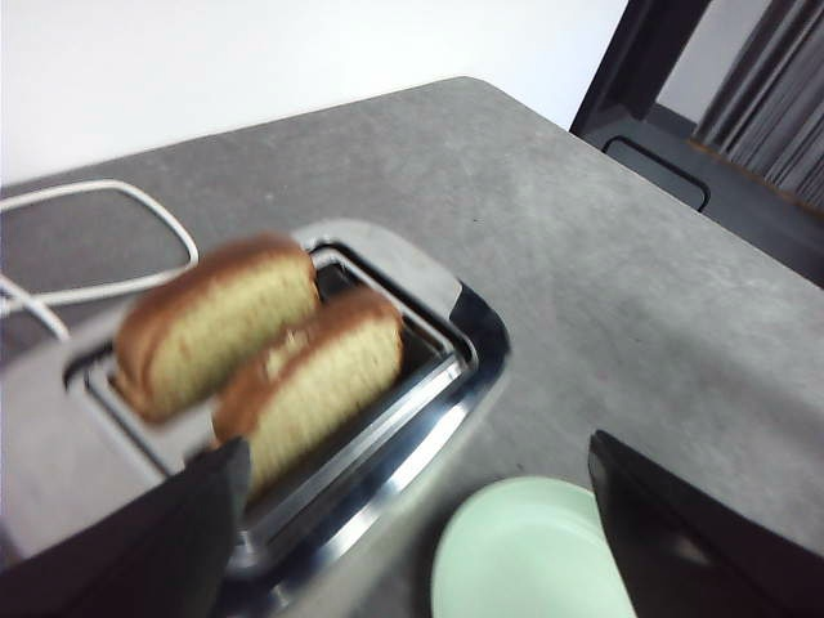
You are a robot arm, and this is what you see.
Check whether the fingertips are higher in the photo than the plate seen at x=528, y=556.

Yes.

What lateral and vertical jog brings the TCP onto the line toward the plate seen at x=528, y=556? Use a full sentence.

For a straight-on approach to the plate seen at x=528, y=556, shift the end effector 8.0 cm to the right and 26.2 cm down.

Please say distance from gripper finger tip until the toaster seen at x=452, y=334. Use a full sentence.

Measured at the fingertips, my distance to the toaster seen at x=452, y=334 is 20.7 cm.

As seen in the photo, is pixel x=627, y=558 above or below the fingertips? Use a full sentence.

Pixel x=627, y=558 appears below the fingertips in the photo.

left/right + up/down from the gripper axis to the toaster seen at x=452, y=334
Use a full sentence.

Aligning the claw with the toaster seen at x=452, y=334 in the tool frame takes 1.6 cm to the right and 5.7 cm down.

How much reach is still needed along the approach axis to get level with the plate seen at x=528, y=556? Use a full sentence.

The axial distance from the jaws to the plate seen at x=528, y=556 is 24.8 cm.

